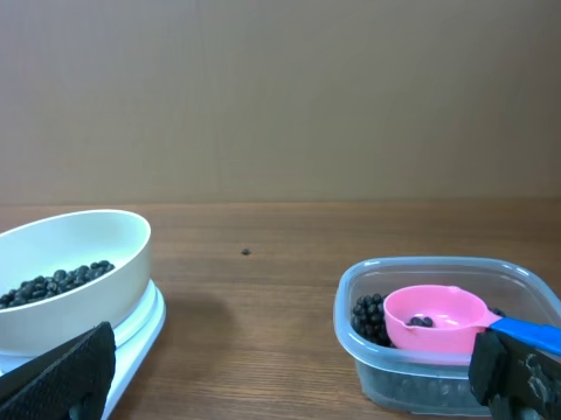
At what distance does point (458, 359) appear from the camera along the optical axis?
0.22 metres

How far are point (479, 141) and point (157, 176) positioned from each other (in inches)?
20.82

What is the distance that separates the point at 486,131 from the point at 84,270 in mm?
556

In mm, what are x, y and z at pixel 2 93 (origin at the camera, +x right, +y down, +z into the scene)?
(-461, -194, 648)

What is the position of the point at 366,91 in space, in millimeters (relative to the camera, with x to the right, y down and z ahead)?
(127, -174, 551)

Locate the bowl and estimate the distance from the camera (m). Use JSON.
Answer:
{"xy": [46, 280], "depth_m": 0.377}

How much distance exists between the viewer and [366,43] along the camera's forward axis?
52.2 centimetres

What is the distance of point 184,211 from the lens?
645mm

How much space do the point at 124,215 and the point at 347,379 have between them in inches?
10.65

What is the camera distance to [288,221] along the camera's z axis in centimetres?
57.8

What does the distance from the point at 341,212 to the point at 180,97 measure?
31.1 cm

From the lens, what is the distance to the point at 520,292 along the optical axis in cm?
29.4

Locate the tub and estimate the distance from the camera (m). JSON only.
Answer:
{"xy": [455, 362], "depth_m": 0.223}

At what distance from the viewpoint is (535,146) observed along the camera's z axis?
21.37 inches

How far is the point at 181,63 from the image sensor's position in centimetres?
57.8

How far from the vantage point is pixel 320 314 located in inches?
15.01

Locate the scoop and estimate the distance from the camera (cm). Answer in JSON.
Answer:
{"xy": [437, 319], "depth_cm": 30.0}

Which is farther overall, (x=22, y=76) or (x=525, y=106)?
(x=22, y=76)

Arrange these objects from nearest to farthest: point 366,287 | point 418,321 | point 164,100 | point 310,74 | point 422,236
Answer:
point 418,321 < point 366,287 < point 422,236 < point 310,74 < point 164,100

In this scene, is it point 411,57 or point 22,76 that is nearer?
point 411,57
